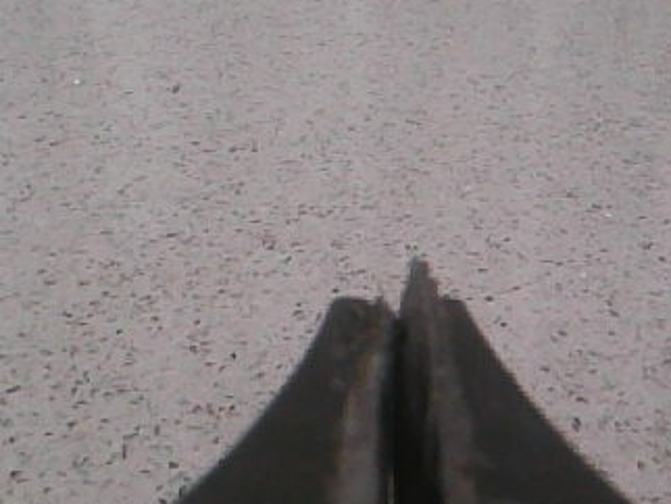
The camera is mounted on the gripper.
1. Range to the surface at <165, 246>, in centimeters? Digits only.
29.4
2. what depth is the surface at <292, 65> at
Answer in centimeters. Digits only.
42.0
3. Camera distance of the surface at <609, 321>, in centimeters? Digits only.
26.5
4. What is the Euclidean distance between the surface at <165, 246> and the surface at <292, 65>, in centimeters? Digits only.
15.0
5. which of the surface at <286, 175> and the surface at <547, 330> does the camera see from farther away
surface at <286, 175>
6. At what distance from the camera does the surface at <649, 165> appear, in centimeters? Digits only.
34.3
